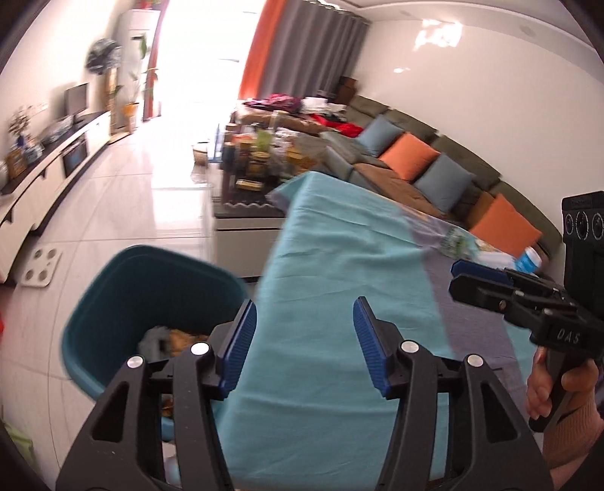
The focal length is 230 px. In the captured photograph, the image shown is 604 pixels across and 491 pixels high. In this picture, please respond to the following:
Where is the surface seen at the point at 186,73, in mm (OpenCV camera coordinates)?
(-2030, -2911, 2784)

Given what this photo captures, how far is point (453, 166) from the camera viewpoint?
1.303 metres

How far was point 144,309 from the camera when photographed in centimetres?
22.8

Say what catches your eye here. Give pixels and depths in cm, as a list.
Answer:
- teal trash bin (151, 286): 23.0 cm
- gold wrapper (180, 335): 25.3 cm
- cloth-covered table (340, 286): 20.2 cm

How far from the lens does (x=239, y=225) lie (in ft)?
2.403

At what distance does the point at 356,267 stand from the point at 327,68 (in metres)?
3.589

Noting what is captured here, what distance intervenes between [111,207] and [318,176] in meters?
1.420

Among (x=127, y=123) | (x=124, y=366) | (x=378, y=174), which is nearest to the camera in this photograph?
(x=124, y=366)

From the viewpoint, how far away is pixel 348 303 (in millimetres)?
191

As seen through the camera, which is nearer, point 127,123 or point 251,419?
point 251,419

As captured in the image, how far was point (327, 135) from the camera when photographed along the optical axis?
78.21 inches

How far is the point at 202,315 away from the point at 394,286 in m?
0.226

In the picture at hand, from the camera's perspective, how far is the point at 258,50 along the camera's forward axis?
2.248 meters

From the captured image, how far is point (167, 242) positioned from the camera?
104.5 cm

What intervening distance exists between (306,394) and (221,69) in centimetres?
446.8

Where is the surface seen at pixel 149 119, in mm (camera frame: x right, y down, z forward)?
(-2175, -1727, 2360)

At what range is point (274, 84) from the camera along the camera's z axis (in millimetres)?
2699

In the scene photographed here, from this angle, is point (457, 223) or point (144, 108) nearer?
point (457, 223)
